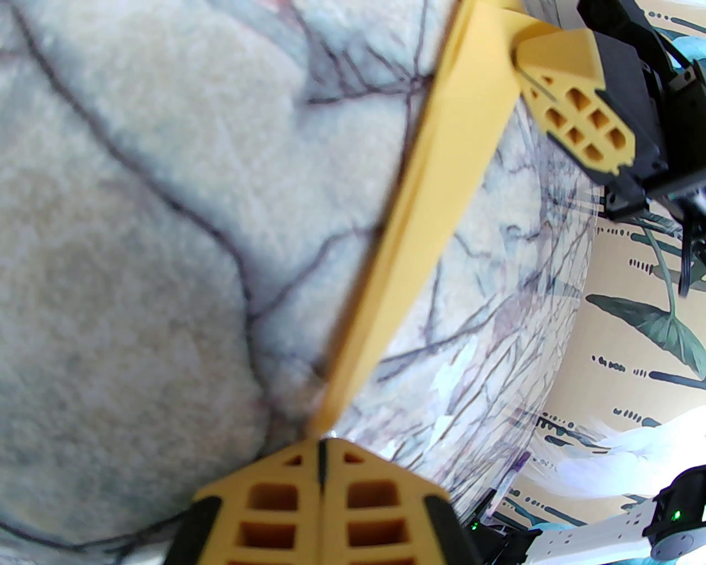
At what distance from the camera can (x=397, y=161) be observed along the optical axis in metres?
0.08

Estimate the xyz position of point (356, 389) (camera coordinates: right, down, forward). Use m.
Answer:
(0.010, 0.032, 0.095)

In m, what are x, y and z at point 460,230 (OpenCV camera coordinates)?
(0.046, -0.013, 0.113)

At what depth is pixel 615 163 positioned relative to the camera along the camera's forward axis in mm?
114

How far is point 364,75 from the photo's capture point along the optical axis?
0.07 m

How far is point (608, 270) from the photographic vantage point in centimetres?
50.1

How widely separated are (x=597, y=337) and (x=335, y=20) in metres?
0.71

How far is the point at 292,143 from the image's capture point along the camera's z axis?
63mm

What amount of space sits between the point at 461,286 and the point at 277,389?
7.9 centimetres

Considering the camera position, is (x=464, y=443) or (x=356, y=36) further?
(x=464, y=443)

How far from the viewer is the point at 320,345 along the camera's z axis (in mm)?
82

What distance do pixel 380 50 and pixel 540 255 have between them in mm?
186

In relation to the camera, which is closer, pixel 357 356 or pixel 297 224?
pixel 297 224

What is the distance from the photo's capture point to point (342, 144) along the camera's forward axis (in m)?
0.07

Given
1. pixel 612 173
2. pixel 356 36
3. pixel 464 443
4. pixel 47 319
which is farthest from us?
pixel 464 443

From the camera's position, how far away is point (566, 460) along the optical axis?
0.55 metres

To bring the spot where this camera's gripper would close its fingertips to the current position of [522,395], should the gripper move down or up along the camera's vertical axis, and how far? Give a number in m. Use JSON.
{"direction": "down", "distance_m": 0.073}

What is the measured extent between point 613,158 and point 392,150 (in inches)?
4.60

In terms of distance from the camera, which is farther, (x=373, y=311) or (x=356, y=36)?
(x=373, y=311)

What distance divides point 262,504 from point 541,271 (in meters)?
0.22

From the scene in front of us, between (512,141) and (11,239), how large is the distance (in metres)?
0.16

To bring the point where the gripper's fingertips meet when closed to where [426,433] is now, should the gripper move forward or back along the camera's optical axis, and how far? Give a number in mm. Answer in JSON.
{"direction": "forward", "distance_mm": 53}

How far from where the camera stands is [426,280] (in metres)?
0.10

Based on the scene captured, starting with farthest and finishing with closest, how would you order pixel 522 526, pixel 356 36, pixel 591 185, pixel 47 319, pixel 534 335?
1. pixel 522 526
2. pixel 591 185
3. pixel 534 335
4. pixel 356 36
5. pixel 47 319

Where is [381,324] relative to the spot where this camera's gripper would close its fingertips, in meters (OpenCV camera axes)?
(0.021, -0.032, 0.001)

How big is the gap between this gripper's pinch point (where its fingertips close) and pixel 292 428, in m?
0.01

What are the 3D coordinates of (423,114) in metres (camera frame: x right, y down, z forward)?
(0.027, -0.040, 0.086)
